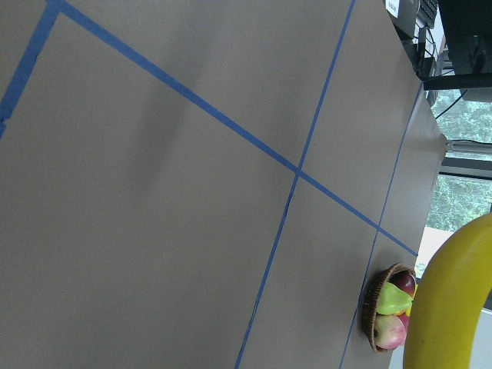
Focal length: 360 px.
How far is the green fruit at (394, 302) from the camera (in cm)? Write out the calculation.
Physical size ≈ 6.1 cm
Endpoints: (392, 313), (398, 288)
Size in the image = √((398 − 392)² + (313 − 288)²) = 26 px
Depth = focal length × physical size ÷ size in the image = 360 × 6.1 ÷ 26 = 84.5 cm
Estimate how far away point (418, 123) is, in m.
0.961
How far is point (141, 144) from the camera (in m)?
0.354
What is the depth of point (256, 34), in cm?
45.0
